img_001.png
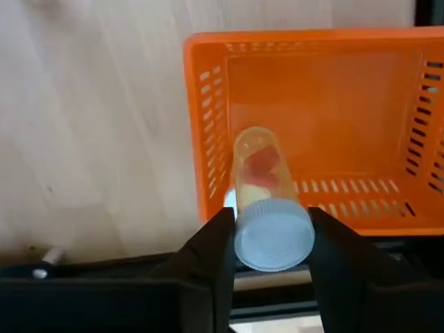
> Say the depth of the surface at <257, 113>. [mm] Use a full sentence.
Seen from the camera, the surface at <257, 113> lies at a depth of 201 mm.
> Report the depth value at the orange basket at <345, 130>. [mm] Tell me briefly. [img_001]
The depth of the orange basket at <345, 130> is 205 mm.
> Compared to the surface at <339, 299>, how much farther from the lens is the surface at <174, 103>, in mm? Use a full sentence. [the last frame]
The surface at <174, 103> sits deeper in the scene than the surface at <339, 299>, by 140 mm.
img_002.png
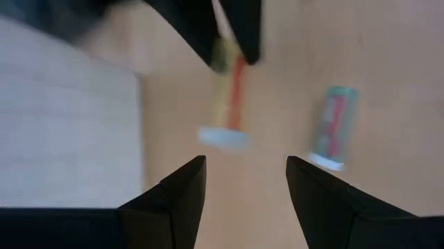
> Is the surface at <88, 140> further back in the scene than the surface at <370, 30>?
Yes
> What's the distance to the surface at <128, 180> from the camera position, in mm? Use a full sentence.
By my estimate, the surface at <128, 180> is 253 mm from the camera.
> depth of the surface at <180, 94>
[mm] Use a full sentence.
The range from the camera to the surface at <180, 94> is 282 mm.
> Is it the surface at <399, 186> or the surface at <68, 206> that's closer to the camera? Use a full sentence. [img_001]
Comparing the surface at <399, 186> with the surface at <68, 206>, the nearer to the camera is the surface at <399, 186>.
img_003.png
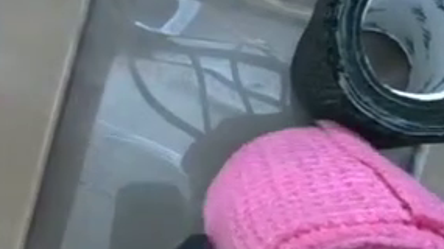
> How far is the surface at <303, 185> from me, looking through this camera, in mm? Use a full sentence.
The surface at <303, 185> has a depth from the camera of 95 mm.
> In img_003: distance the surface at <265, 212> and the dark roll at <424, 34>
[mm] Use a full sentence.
The distance of the surface at <265, 212> from the dark roll at <424, 34> is about 79 mm.
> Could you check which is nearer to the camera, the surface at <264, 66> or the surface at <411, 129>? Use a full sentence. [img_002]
In the comparison between the surface at <264, 66> and the surface at <411, 129>, the closer to the camera is the surface at <411, 129>.
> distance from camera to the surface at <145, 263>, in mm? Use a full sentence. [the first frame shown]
The z-distance from the camera to the surface at <145, 263> is 253 mm.
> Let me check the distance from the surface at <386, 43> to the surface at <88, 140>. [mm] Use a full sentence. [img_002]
Measured in 3D, the distance from the surface at <386, 43> to the surface at <88, 140> is 276 mm.
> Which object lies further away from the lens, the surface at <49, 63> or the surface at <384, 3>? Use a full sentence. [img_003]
Between the surface at <384, 3> and the surface at <49, 63>, the one that lies farther from the camera is the surface at <49, 63>.
